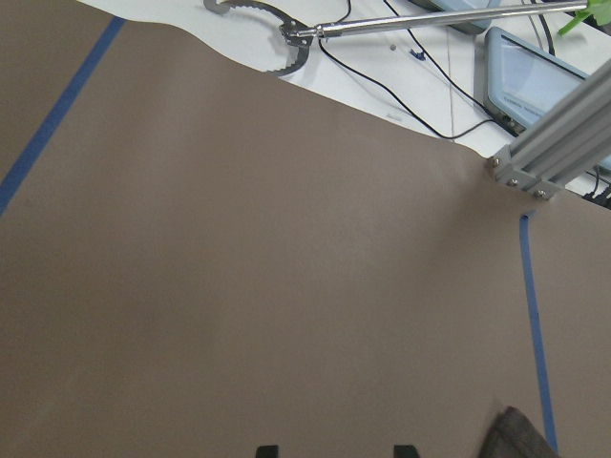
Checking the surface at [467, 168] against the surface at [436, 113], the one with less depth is the surface at [467, 168].
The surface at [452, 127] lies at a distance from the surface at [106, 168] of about 0.490 m.
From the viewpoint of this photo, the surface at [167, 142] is 0.327 m away.
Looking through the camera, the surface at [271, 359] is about 0.277 m away.
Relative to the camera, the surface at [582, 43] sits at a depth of 0.929 m.
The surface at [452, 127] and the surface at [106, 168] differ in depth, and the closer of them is the surface at [106, 168].
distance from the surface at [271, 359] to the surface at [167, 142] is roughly 0.173 m
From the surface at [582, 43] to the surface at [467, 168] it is 0.737 m.
